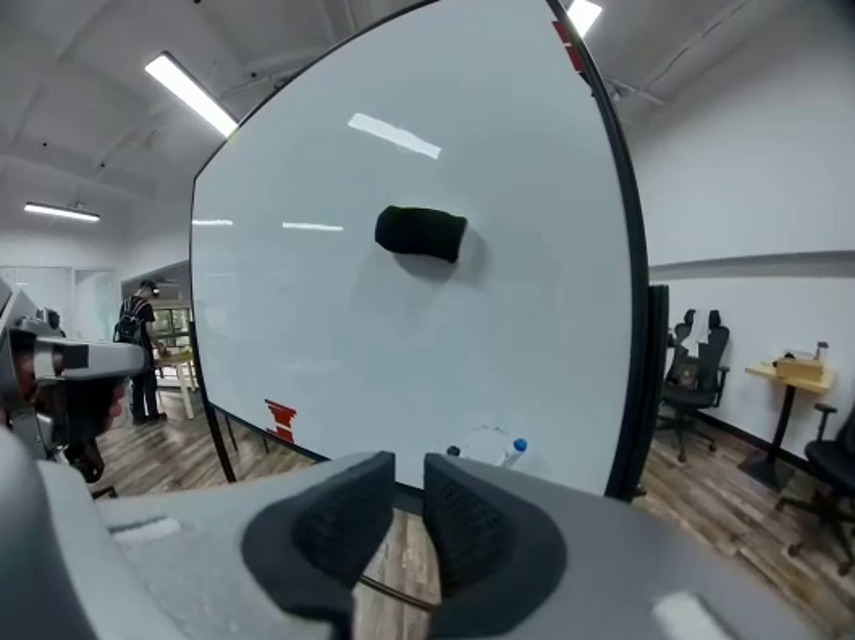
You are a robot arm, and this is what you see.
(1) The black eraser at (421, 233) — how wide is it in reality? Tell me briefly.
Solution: 2.1 inches or so.
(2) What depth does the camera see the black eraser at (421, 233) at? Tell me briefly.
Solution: Looks like 10.9 inches.
